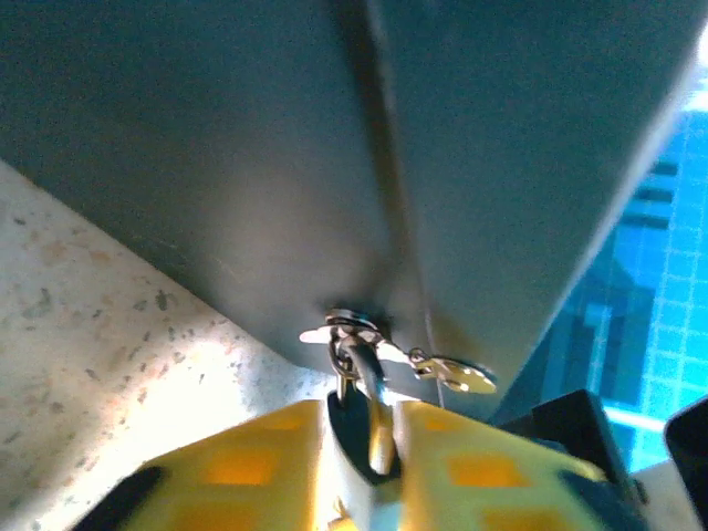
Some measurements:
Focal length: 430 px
am i right that the surface at (666, 393) is further from camera than the surface at (129, 230)
a. No
b. Yes
b. Yes
Please give distance of the surface at (267, 366) from the surface at (601, 268).
a. 312 mm
b. 654 mm
b. 654 mm
The surface at (601, 268) or the surface at (91, 355), which one's closer?
a. the surface at (601, 268)
b. the surface at (91, 355)
b. the surface at (91, 355)
How far does the surface at (267, 366) lie from the point of view of this shot?
a. 476 mm
b. 266 mm
c. 149 mm
d. 83 mm
c. 149 mm
How far does the camera sit from the surface at (195, 323)?
a. 226 mm
b. 107 mm
c. 51 mm
d. 24 mm
b. 107 mm
How far would I have to move to get from the surface at (9, 229) to the surface at (129, 230) in a straight line?
a. 34 mm
b. 18 mm
b. 18 mm
